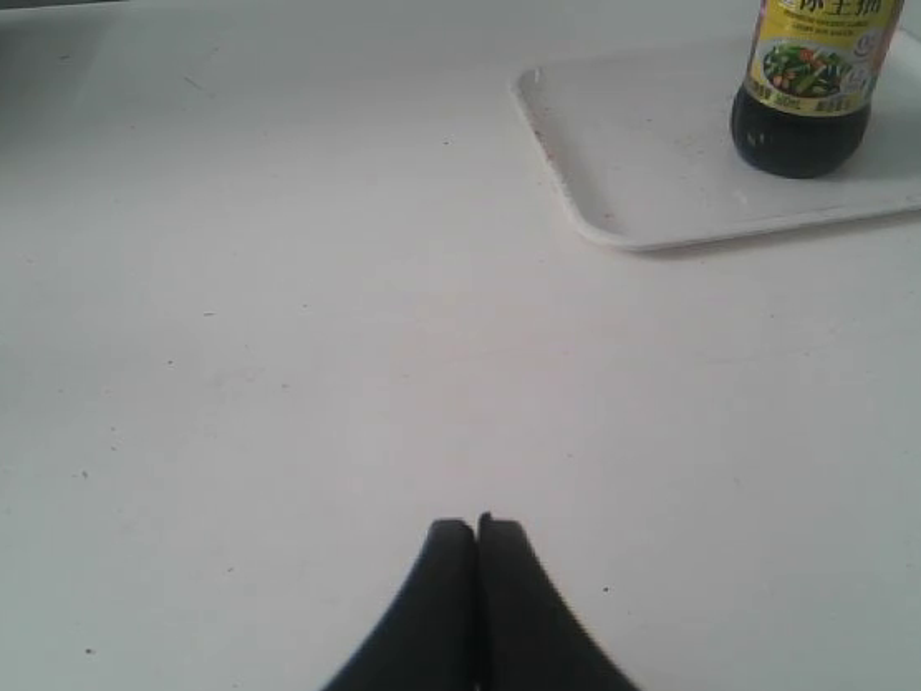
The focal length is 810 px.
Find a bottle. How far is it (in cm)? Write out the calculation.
Pixel: (802, 103)
Endpoints: (749, 62), (870, 96)
Apparent size = √((870 - 749)² + (96 - 62)²) = 126 px
Actual size ≈ 5.8 cm
Distance from the camera = focal length × actual size / apparent size = 810 × 5.8 / 126 = 37.3 cm
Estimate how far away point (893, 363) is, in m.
0.327
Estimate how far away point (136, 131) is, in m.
0.492
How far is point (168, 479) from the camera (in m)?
0.298
